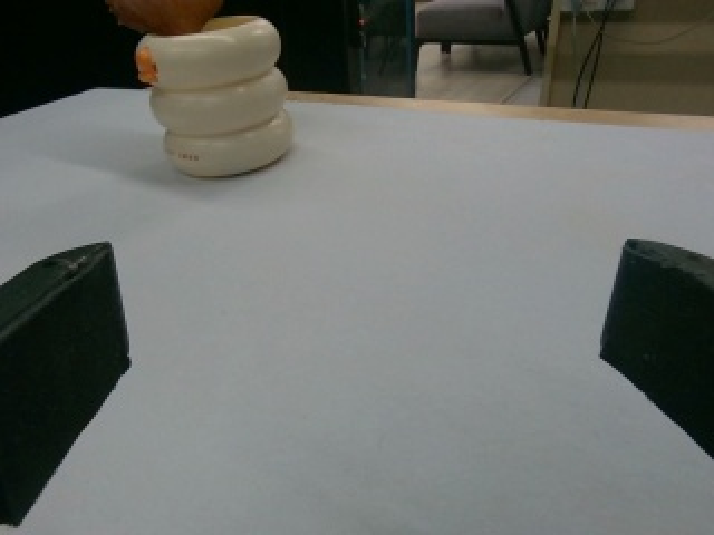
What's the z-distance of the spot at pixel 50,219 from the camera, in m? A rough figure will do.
0.33 metres
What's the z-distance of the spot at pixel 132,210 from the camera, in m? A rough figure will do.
0.33 metres
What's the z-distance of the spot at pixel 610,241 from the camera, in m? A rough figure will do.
0.25 metres
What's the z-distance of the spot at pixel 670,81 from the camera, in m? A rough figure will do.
1.30 metres
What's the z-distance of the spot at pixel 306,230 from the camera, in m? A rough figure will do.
0.29 metres
